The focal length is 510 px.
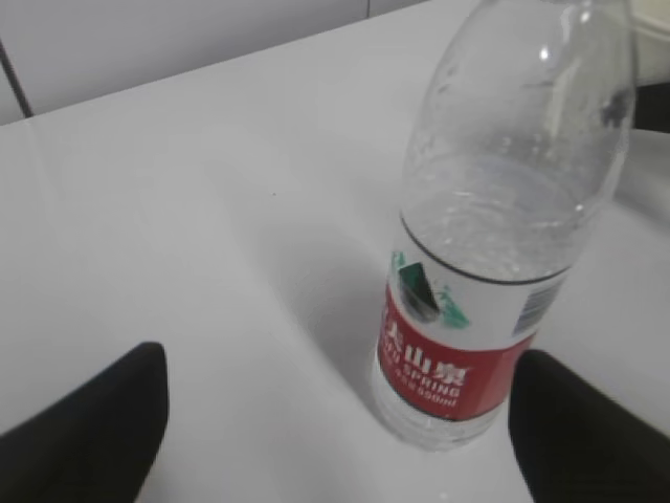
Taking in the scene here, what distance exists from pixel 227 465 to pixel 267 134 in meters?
0.270

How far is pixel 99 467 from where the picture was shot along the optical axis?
0.088 m

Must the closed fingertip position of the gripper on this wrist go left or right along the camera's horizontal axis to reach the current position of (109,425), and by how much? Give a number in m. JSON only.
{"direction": "left", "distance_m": 0.042}

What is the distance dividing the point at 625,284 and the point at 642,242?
0.044 m

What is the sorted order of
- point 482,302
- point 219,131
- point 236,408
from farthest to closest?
point 219,131 → point 236,408 → point 482,302

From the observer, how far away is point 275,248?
1.096 ft

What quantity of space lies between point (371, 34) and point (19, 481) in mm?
573

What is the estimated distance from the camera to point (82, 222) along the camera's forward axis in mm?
350

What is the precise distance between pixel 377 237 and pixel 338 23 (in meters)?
0.363

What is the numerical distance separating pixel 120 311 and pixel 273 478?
13.2 centimetres

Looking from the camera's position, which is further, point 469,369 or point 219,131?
point 219,131

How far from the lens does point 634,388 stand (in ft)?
0.864

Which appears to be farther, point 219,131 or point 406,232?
point 219,131

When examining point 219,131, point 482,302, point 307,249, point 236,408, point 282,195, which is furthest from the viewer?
point 219,131

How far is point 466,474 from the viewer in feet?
0.762

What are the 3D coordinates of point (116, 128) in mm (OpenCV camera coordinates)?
(-183, -88, 434)

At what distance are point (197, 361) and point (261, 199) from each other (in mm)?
134

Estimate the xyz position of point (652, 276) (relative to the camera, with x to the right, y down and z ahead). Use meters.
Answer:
(0.194, 0.026, 0.318)

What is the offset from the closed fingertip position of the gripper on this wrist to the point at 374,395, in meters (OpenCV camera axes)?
(0.017, 0.048, 0.133)

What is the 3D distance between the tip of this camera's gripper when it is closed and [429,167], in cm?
7.2

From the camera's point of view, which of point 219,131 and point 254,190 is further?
point 219,131

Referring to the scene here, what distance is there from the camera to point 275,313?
11.67 inches

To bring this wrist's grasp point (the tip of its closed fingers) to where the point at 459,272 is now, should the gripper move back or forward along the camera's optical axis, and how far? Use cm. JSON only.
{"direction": "forward", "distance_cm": 4.0}

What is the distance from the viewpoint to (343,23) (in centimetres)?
61.0

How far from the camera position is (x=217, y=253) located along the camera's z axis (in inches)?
13.02

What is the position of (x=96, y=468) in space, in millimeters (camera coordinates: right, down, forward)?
(-40, 39, 87)

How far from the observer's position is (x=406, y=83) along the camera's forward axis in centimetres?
49.5
